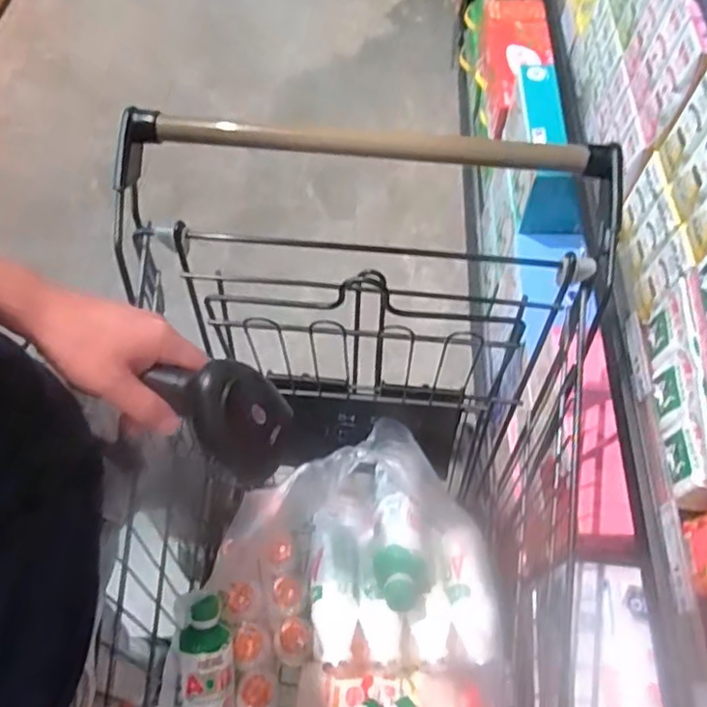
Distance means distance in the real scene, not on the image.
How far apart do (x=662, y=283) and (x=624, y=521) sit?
0.903 ft

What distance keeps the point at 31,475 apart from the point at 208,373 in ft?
0.375

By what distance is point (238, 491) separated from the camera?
89.5 centimetres

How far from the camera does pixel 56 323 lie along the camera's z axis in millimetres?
381

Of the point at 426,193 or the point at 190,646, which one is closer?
the point at 190,646

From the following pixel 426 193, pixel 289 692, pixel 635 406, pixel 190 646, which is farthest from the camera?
pixel 426 193

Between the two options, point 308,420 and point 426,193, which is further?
point 426,193

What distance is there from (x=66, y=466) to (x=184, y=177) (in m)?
1.516

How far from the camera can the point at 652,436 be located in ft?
1.960

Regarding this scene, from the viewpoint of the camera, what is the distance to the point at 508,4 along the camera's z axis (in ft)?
4.119

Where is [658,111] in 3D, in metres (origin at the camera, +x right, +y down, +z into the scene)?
(0.311, -0.250, 0.606)

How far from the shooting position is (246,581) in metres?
0.772

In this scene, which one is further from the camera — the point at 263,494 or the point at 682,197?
the point at 263,494

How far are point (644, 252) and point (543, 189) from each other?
360 millimetres

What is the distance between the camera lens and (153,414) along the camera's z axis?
409 millimetres

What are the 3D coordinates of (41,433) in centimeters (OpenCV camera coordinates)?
(-18.7, 4.5, 37.4)

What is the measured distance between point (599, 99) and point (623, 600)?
0.616 meters

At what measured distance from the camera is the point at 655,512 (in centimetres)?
58.1

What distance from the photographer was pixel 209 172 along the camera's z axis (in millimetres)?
1749

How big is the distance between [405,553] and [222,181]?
1381mm

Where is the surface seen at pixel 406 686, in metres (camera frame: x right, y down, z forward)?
(0.056, 0.348, 0.678)

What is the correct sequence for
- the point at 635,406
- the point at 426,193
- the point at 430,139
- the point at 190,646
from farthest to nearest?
1. the point at 426,193
2. the point at 190,646
3. the point at 635,406
4. the point at 430,139

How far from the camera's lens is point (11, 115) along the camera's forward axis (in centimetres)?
189.8
